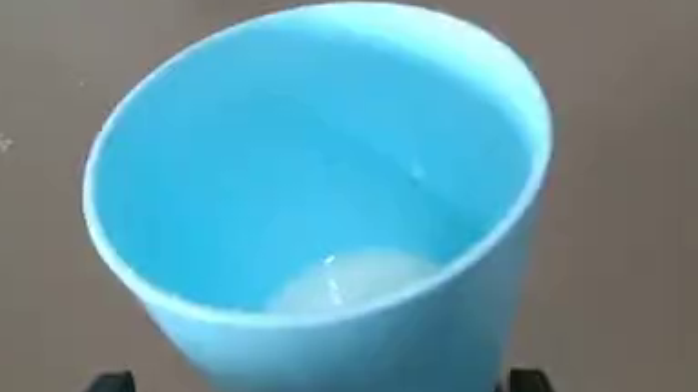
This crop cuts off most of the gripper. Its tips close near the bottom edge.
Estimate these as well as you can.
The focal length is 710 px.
Q1. How far must the end effector move forward until its tips are level with the cup at 325,241? Use cm.
A1. 2.4 centimetres.

Q2. distance left right from fingers to the cup at 325,241? Use cm.
A2. Left 0.2 centimetres.

Q3. Does pointing the jaws straight at the cup at 325,241 require an upward or a downward shift in the gripper camera image?
A3. Up.

